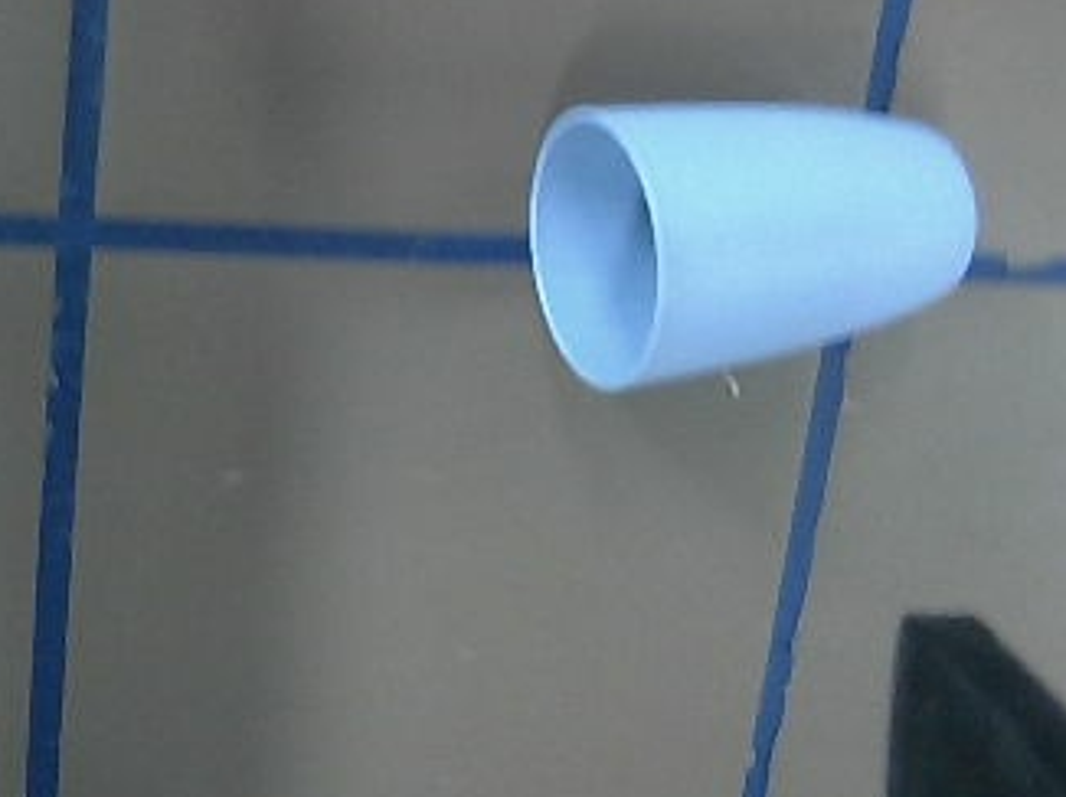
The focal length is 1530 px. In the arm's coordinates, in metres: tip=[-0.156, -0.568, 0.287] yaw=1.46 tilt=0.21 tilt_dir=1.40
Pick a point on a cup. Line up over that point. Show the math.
Cup: pixel (704, 240)
Where the gripper would land: (175, 214)
Offset right in the image ≈ 0.130 m
Offset up in the image ≈ -0.002 m
Image right, in the arm's axes = (cos(yaw), sin(yaw)) = (cos(1.46), sin(1.46)) = (0.111, 0.994)
Image up, in the arm's axes = (-sin(yaw), cos(yaw)) = (-0.994, 0.111)
Move = offset right * image right + offset up * image up = 0.130 * (0.111, 0.994) + (-0.002) * (-0.994, 0.111) = (0.016, 0.129) m
Goal = tip + move = (-0.156, -0.568) + (0.016, 0.129) = (-0.140, -0.439) m
Length of the move = sqrt(0.016^2 + 0.129^2) = 0.130 m
Lined up to begin with (within 0.02 m)? 0.130 >= 0.02, so no
